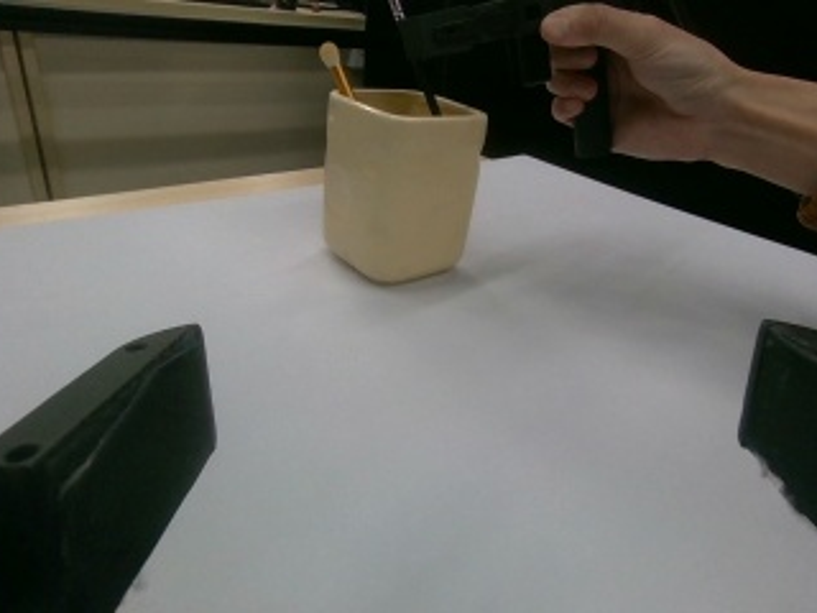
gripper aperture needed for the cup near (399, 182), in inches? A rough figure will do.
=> Something like 4in.
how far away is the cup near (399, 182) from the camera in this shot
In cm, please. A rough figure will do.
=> I'd estimate 33cm.
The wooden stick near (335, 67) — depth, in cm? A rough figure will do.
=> Close to 35cm.
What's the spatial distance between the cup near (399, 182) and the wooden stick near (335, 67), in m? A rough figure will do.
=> ~0.09m
